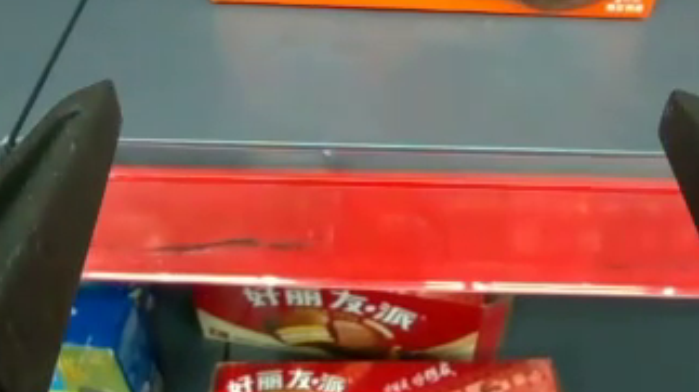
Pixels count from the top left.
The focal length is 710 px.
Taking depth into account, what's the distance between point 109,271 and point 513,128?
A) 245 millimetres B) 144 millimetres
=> B
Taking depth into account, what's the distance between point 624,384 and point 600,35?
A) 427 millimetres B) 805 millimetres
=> A
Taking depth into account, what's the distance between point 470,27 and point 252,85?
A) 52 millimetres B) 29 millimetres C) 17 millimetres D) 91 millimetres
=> D
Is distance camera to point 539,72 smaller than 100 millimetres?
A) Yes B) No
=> B
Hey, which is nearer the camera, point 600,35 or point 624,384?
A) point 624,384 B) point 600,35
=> B
